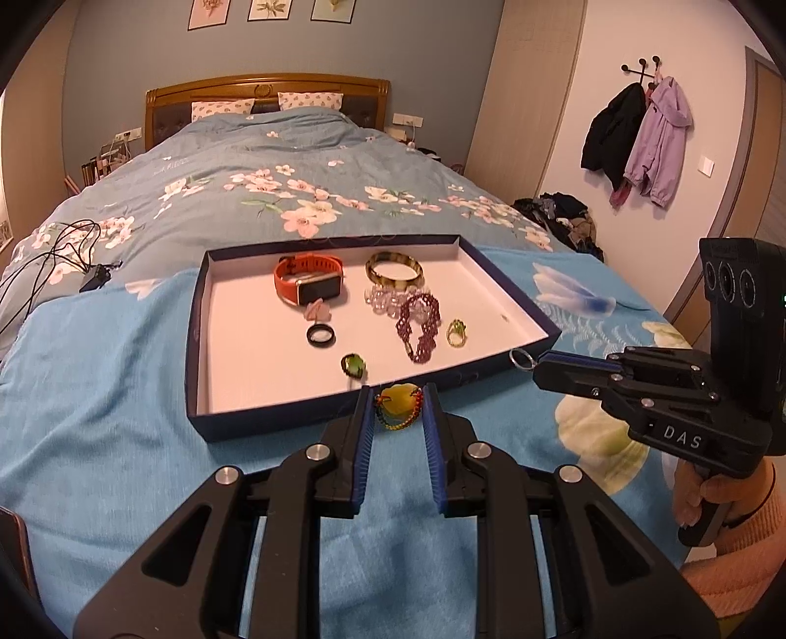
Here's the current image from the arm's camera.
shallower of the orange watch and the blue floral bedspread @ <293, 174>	orange watch
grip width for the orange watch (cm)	6.2
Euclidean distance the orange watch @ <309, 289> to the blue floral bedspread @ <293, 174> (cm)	68.9
